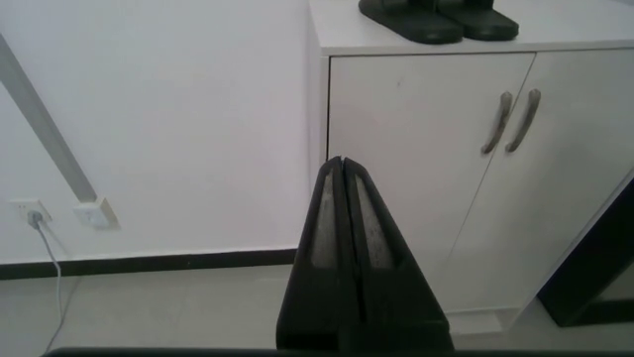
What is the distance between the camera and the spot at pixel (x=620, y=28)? I'd say 0.356 meters.
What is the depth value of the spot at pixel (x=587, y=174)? 0.443 meters or so.
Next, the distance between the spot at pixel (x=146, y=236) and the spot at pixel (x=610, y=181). Straight line: 0.903 meters.
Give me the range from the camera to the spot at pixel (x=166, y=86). I'd say 0.563 meters.
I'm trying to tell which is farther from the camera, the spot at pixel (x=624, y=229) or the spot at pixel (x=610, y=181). The spot at pixel (x=624, y=229), it's more distant.
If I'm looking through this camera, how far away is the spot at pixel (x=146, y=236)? Roughly 0.783 meters from the viewpoint.
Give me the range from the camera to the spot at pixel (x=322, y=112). The camera is 0.340 meters from the spot at pixel (x=322, y=112).
